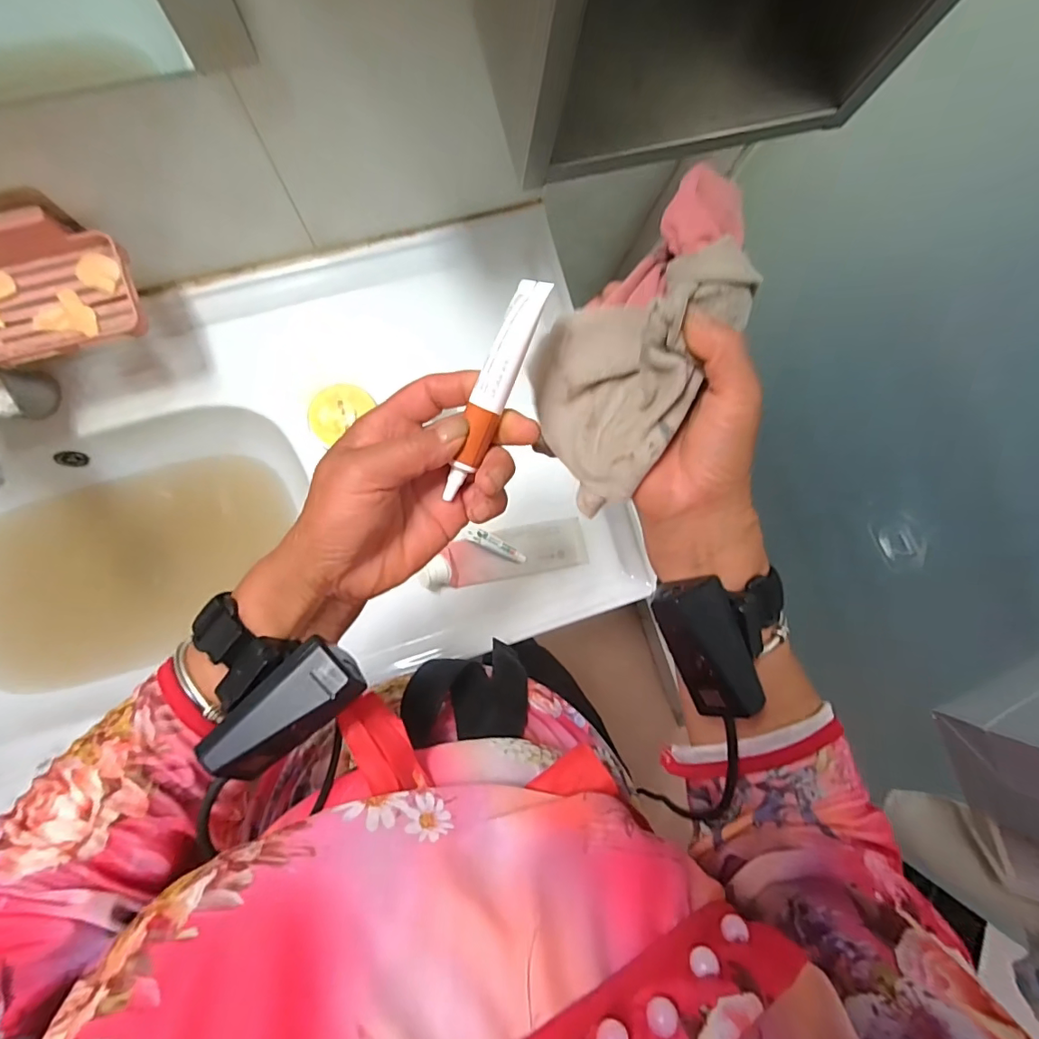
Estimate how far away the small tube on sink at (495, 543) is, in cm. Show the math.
Edge pixels: (461, 529), (525, 558)
True size ≈ 7.7 cm
Apparent size = √((525 - 461)² + (558 - 529)²) = 70 px
Focal length ≈ 510 px
Distance = focal length × true size / apparent size = 510 × 7.7 / 70 = 56.1 cm
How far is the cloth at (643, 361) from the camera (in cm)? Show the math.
Edge pixels: (740, 192), (548, 453)
True size ≈ 17.5 cm
Apparent size = √((740 - 548)² + (453 - 192)²) = 324 px
Distance = focal length × true size / apparent size = 510 × 17.5 / 324 = 27.5 cm
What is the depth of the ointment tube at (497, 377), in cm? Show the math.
Edge pixels: (535, 281), (448, 501)
True size ≈ 11.9 cm
Apparent size = √((535 - 448)² + (501 - 281)²) = 237 px
Distance = focal length × true size / apparent size = 510 × 11.9 / 237 = 25.6 cm
